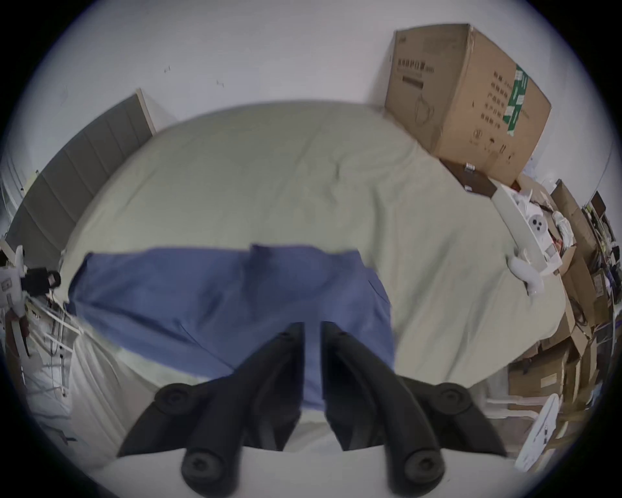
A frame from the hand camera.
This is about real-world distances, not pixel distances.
range point [467, 233] to point [238, 114] = 95.1 centimetres
measured depth of point [218, 251] = 26.1 centimetres
depth difference (point [467, 233] farther than point [453, 336]) = 10.1 centimetres
point [238, 114] camera distance = 65.5 centimetres
point [235, 201] depth from viewpoint = 32.1 centimetres
point [370, 129] observed depth = 53.3 centimetres
depth of point [405, 343] = 18.8 centimetres
